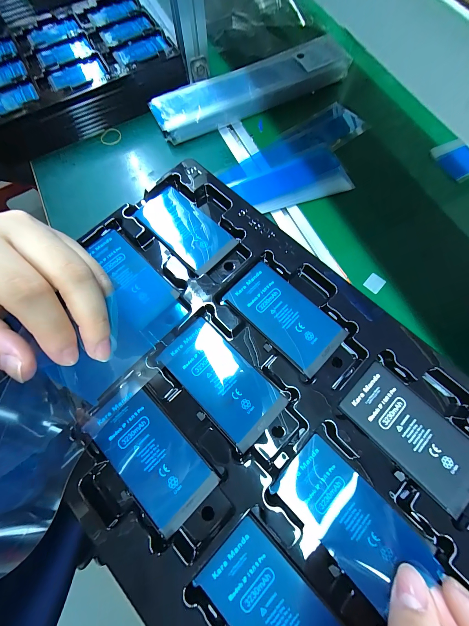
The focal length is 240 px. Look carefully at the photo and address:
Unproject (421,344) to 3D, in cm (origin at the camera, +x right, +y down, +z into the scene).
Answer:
(12.7, 2.1, 16.6)

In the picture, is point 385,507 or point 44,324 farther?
point 385,507

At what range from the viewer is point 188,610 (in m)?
0.127

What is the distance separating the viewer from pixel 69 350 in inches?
4.94

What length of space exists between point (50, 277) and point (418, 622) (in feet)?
0.729

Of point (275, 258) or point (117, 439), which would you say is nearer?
point (117, 439)

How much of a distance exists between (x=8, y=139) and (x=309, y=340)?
52.3 centimetres

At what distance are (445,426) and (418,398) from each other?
0.021 m

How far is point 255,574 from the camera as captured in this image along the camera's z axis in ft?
0.443

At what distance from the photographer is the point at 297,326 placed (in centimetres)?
17.7

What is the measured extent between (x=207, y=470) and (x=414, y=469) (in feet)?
0.414

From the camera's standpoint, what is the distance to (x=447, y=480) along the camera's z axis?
14.6cm

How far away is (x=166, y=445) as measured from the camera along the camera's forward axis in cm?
15.6

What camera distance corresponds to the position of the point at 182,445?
6.14 inches

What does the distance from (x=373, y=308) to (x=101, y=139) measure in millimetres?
480

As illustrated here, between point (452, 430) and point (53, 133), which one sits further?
point (53, 133)

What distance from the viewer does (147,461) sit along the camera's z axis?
153 millimetres

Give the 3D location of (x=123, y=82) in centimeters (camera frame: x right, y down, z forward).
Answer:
(-17.0, -35.3, 37.5)

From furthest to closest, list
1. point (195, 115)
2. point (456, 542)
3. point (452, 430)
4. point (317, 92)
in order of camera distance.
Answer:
point (317, 92), point (195, 115), point (452, 430), point (456, 542)

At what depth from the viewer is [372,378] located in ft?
0.540

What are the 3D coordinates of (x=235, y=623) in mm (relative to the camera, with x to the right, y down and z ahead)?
(0, 164, 129)

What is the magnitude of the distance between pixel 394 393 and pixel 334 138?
39.7 cm

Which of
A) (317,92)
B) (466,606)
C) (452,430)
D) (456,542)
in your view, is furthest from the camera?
(317,92)
